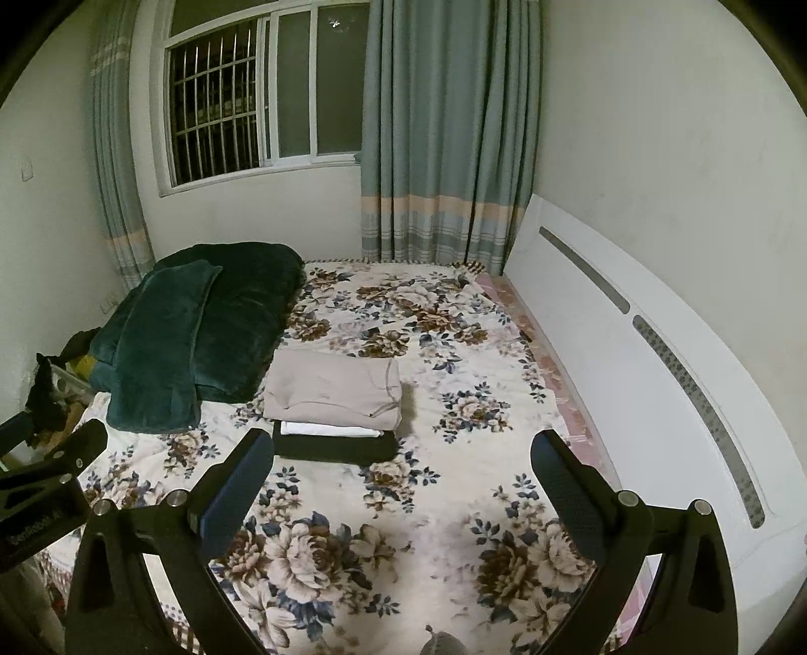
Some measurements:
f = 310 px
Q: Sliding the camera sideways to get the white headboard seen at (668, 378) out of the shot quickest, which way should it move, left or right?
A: left
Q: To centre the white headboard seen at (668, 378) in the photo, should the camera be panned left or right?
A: right
